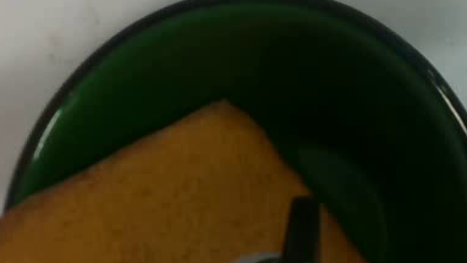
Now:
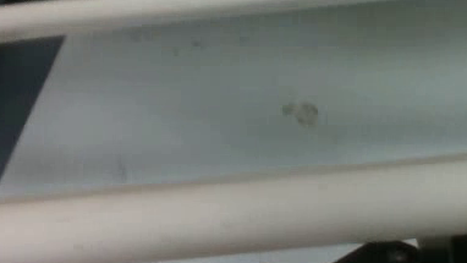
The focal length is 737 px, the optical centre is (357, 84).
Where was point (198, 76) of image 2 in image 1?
out of view
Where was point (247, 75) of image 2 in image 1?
out of view
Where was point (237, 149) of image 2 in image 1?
out of view
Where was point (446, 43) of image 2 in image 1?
out of view
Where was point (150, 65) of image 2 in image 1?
out of view
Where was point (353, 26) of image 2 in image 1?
out of view
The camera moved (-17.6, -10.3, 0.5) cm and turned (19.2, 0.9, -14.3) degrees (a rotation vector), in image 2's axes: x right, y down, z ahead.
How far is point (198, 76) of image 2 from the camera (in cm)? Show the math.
Same point in image 1: out of view, so can't triangulate
Depth ≈ 42.2 cm
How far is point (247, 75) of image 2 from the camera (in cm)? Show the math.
Same point in image 1: out of view, so can't triangulate
Depth ≈ 41.8 cm
